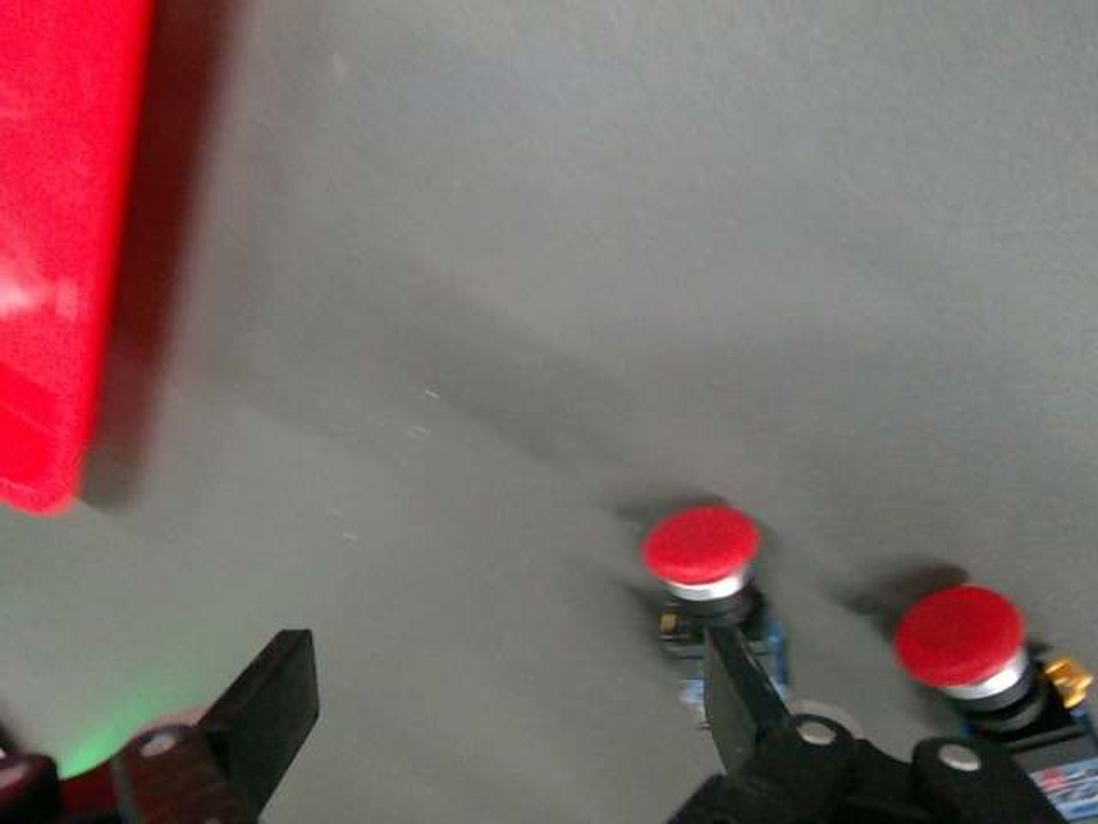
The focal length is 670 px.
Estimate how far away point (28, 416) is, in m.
0.329
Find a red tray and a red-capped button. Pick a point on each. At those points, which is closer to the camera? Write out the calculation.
Red tray: at (71, 52), depth ~ 24.9 cm
Red-capped button: at (963, 634), depth ~ 20.9 cm
Depths: 20.9 < 24.9
Closer: red-capped button
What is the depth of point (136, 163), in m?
0.260
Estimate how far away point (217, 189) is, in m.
0.254
